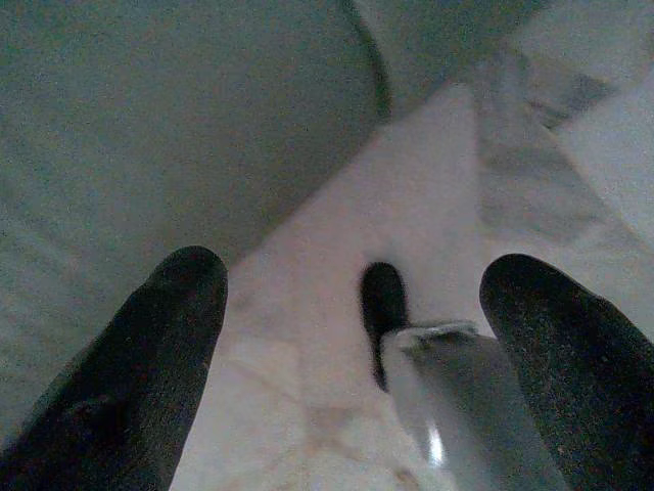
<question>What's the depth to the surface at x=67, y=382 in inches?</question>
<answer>2.4 inches</answer>
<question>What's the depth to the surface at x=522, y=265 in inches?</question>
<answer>3.7 inches</answer>
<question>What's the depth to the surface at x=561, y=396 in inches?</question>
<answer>2.9 inches</answer>
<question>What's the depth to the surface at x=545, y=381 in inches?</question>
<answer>3.1 inches</answer>
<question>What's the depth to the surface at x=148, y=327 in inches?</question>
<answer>2.7 inches</answer>
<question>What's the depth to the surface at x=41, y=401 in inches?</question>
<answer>2.4 inches</answer>
